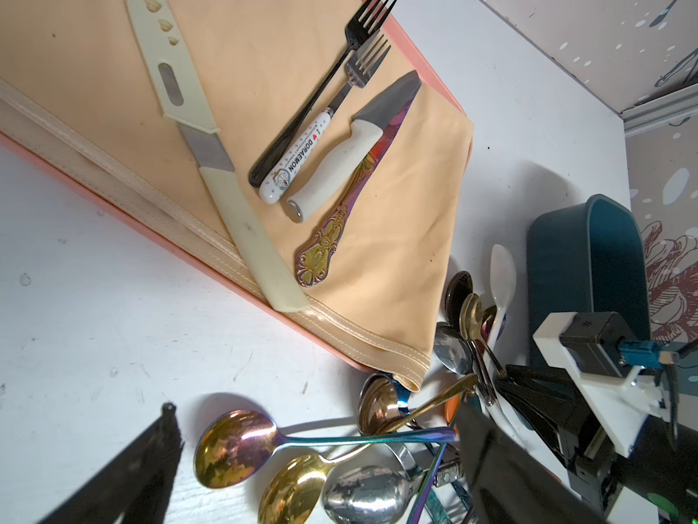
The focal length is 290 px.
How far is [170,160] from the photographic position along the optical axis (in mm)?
164

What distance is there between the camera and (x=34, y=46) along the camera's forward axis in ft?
0.43

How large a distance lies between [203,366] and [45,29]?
0.19 metres

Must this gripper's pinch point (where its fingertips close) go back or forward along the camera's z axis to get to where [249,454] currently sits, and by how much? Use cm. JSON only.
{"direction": "forward", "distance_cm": 7.5}

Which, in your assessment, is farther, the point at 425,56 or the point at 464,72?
the point at 464,72

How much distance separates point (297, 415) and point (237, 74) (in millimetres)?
225

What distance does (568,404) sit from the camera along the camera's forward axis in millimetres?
260

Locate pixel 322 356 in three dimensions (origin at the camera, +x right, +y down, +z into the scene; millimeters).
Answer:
(-21, 66, 221)

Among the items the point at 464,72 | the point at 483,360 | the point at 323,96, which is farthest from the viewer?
the point at 464,72

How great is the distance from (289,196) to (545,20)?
52.0 cm

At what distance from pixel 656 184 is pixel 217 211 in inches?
33.24

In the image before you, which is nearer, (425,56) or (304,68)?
(304,68)

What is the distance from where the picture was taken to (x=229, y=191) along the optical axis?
17.6cm

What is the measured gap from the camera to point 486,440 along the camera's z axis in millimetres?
82

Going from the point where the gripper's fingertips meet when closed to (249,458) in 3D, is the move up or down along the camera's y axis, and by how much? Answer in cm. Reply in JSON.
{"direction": "down", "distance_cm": 6.0}

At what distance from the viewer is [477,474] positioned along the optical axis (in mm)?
88

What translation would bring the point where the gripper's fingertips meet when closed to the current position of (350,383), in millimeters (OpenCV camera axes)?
(10, 40, 137)

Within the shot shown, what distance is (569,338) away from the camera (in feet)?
0.71

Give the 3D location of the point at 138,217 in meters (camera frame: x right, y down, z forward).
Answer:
(-0.119, -0.023, 0.153)

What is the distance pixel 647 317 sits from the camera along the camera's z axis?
0.41 metres

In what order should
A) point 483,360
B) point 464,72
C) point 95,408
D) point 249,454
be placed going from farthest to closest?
point 464,72, point 483,360, point 249,454, point 95,408

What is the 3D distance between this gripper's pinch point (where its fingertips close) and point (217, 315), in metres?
0.11

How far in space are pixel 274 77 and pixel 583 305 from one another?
356 millimetres

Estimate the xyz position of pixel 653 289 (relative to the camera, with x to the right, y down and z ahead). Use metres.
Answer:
(0.597, 0.049, 0.648)

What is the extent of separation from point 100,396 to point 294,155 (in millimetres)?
174

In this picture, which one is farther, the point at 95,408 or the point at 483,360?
the point at 483,360

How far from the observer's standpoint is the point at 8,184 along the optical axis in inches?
5.03
